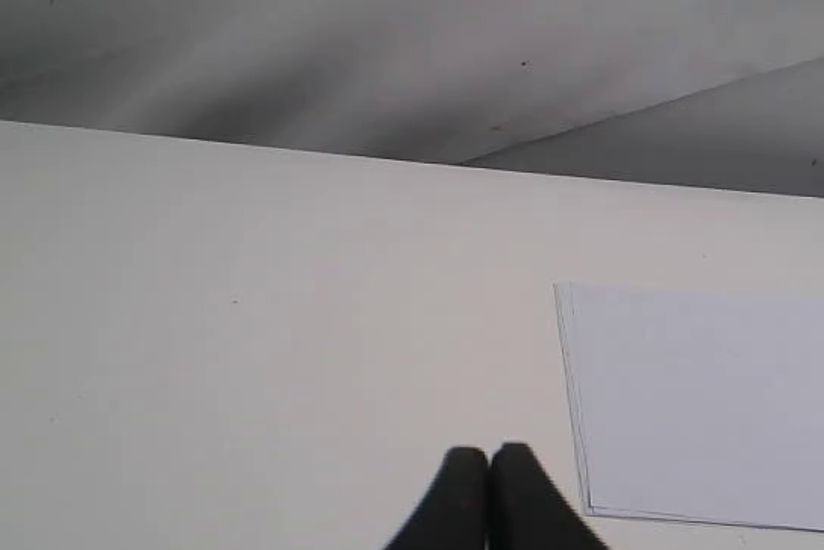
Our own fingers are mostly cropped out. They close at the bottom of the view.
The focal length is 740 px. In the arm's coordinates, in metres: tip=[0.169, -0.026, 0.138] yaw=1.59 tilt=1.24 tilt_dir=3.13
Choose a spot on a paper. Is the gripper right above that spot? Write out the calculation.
Paper: pixel (773, 412)
Going straight down, the gripper lands: below the image
Error right in the image ≈ 0.180 m
Error up in the image ≈ 0.225 m
Image right, in the arm's axes = (cos(yaw), sin(yaw)) = (cos(1.59), sin(1.59)) = (-0.019, 1.000)
Image up, in the arm's axes = (-sin(yaw), cos(yaw)) = (-1.000, -0.019)
Move = error right × image right + error up × image up = 0.180 × (-0.019, 1.000) + 0.225 × (-1.000, -0.019) = (-0.228, 0.176) m
Goal = tip + move = (0.169, -0.026) + (-0.228, 0.176) = (-0.059, 0.150) m
Length of the move = √((-0.228)² + 0.176²) = 0.288 m
Lined up (within 0.02 m)? 0.288 ≥ 0.02, so no
